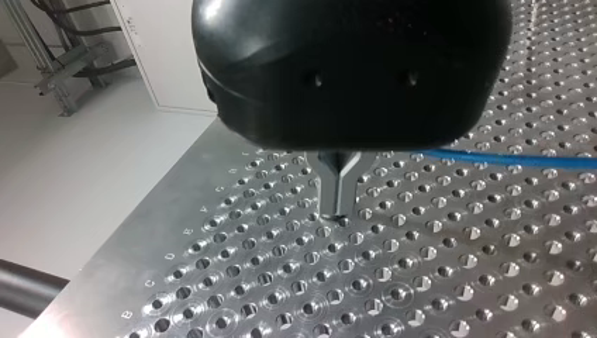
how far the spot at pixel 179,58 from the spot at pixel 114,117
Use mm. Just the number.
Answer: 438
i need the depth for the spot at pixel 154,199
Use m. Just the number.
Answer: 0.296
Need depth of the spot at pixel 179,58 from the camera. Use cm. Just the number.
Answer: 156.3
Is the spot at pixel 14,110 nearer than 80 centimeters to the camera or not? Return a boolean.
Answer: False
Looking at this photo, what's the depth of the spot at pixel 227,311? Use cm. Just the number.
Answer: 22.2
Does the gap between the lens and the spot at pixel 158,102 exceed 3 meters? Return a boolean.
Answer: False
